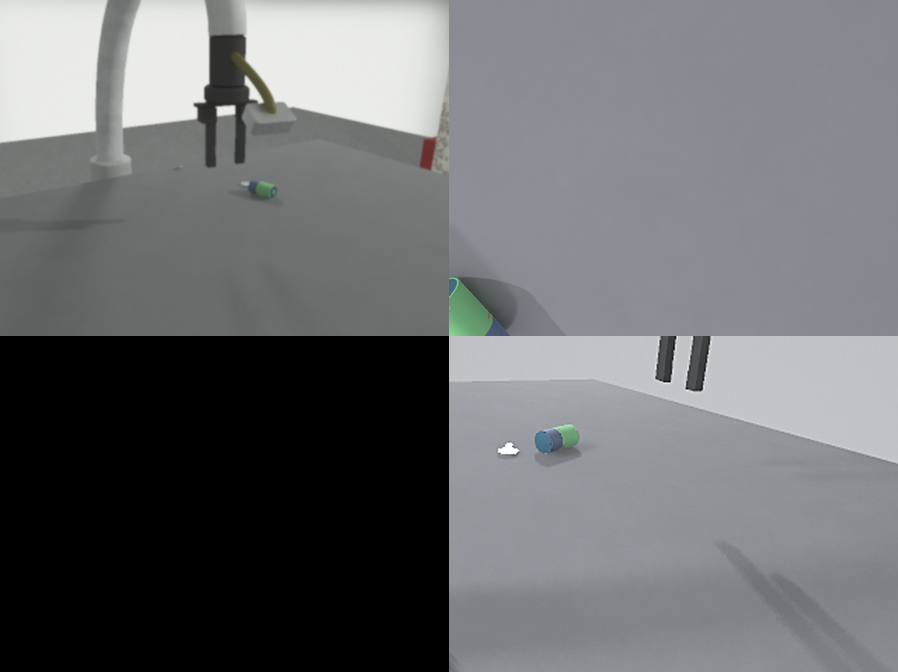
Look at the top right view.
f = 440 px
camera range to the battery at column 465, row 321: 233 millimetres
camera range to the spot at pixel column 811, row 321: 263 millimetres
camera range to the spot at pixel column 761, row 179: 214 millimetres
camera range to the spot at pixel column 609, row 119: 199 millimetres
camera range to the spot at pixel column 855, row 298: 254 millimetres
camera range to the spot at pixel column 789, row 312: 259 millimetres
